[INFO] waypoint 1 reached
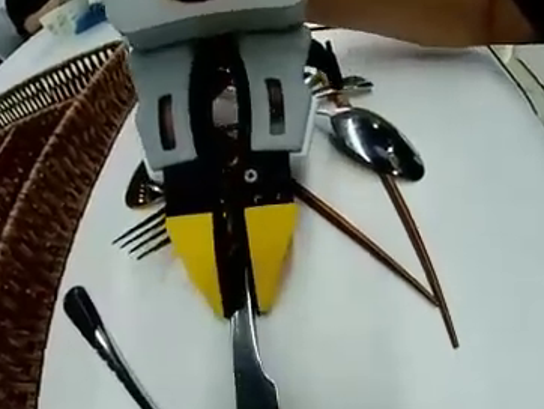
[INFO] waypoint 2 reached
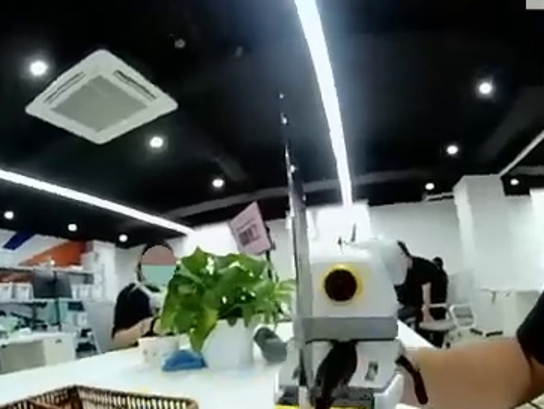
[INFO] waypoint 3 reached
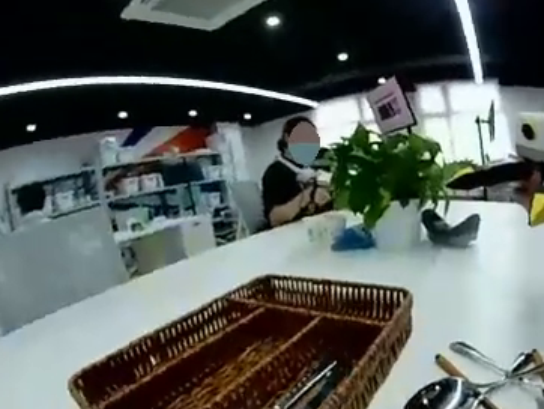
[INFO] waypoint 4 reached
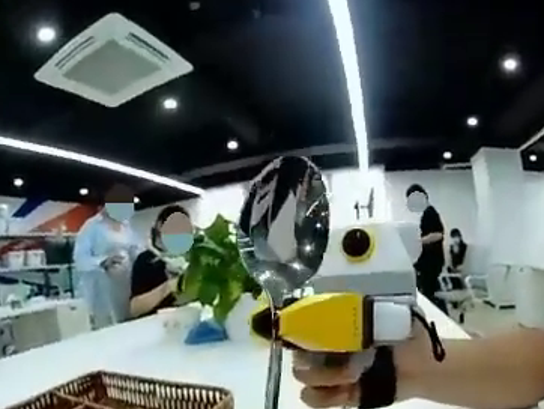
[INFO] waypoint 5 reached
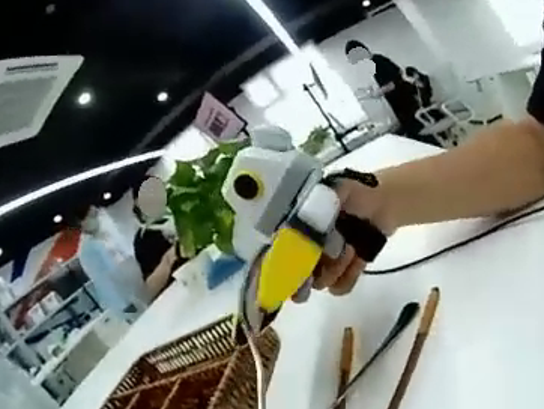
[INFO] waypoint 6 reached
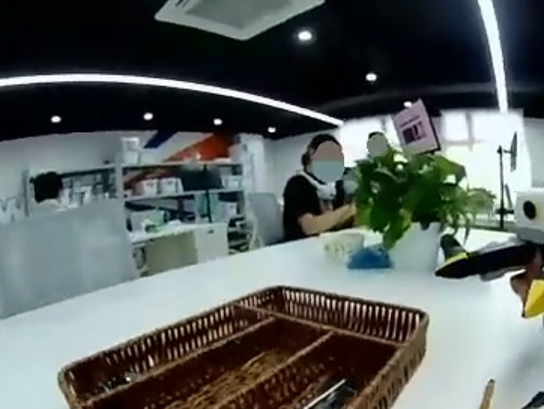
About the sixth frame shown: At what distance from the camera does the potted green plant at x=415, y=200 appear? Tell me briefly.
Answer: About 0.661 m.
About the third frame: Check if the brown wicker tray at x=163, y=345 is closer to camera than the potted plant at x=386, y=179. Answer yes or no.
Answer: yes
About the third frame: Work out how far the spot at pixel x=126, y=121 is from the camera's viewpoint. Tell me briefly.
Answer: Its depth is about 5.044 m.
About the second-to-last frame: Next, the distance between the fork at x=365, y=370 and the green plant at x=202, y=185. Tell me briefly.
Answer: That's roughly 0.568 m.
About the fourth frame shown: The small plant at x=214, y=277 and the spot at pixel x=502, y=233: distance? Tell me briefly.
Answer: I get 4.296 m.
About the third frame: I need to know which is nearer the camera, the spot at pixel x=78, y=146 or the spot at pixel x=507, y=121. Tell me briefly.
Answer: Going with the spot at pixel x=507, y=121.
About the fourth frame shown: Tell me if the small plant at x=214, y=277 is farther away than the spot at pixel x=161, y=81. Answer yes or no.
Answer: no
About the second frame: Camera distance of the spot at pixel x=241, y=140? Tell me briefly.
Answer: The camera is 3.644 m from the spot at pixel x=241, y=140.
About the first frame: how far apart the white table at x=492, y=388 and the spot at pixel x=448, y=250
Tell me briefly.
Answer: 0.074 m or so.
